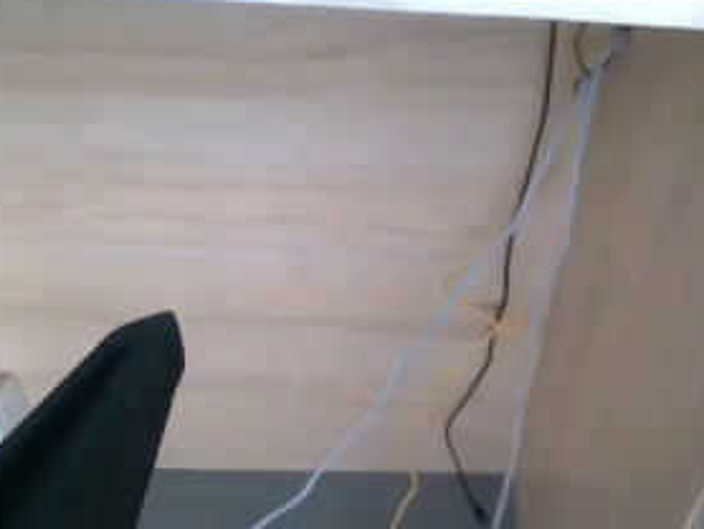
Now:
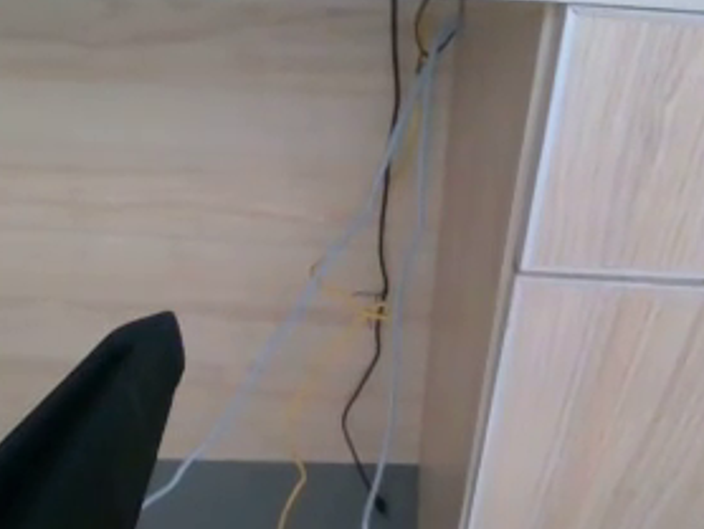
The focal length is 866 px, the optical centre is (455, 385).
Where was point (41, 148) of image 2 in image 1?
[182, 166]
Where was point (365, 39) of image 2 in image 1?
[520, 55]
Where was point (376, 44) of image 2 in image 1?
[529, 60]
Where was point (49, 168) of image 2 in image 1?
[187, 185]
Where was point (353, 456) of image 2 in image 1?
[456, 466]
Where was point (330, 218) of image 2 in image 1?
[459, 234]
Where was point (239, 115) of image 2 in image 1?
[382, 133]
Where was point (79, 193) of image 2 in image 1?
[214, 210]
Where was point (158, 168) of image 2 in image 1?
[295, 185]
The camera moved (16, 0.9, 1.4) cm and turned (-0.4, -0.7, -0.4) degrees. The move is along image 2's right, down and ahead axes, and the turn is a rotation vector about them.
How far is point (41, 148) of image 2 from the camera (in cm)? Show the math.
Match in image 1: (182, 166)
Lens distortion: small
With the camera's turn undone = (182, 166) rotated by (0.4, 0.7, 0.4) degrees = (195, 159)
Parallax in x = 195 - 41 = 154 px
Pixels from centre = 195 - 455 = -260 px
Depth = (focal length × move right - pixels from centre × move ahead) / parallax = (866 × 16 - (-260) × 1.4) / 154 = (13856 - (-364)) / 154 = 14220 / 154 = 92.3 cm
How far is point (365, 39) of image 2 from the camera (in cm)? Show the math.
Match in image 1: (520, 55)
Lens distortion: small
With the camera's turn undone = (520, 55) rotated by (0.4, 0.7, 0.4) degrees = (533, 48)
Parallax in x = 533 - 365 = 168 px
Pixels from centre = 533 - 455 = 78 px
Depth = (focal length × move right - pixels from centre × move ahead) / parallax = (866 × 16 - 78 × 1.4) / 168 = (13856 - 109.2) / 168 = 13746.8 / 168 = 81.8 cm
